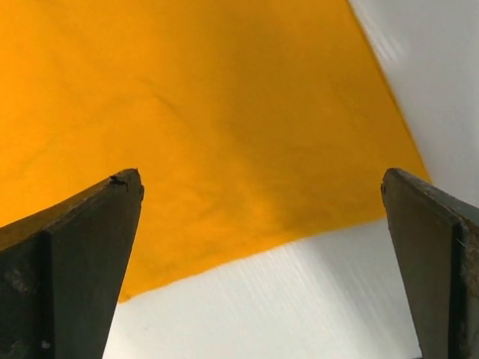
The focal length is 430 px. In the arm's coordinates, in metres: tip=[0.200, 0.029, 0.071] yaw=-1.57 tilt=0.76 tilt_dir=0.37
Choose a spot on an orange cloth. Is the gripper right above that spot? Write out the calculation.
Orange cloth: pixel (97, 28)
Spot straight below the gripper: (307, 141)
Error right in the image ≈ -0.120 m
Error up in the image ≈ 0.058 m
Image right, in the arm's axes = (cos(yaw), sin(yaw)) = (cos(-1.57), sin(-1.57)) = (0.001, -1.000)
Image up, in the arm's axes = (-sin(yaw), cos(yaw)) = (1.000, 0.001)
Move = error right × image right + error up × image up = -0.120 × (0.001, -1.000) + 0.058 × (1.000, 0.001) = (0.058, 0.120) m
Target = tip + move = (0.200, 0.029) + (0.058, 0.120) = (0.258, 0.149) m
Distance to move = √(0.058² + 0.120²) = 0.133 m
Lined up (within 0.02 m)? 0.133 ≥ 0.02, so no
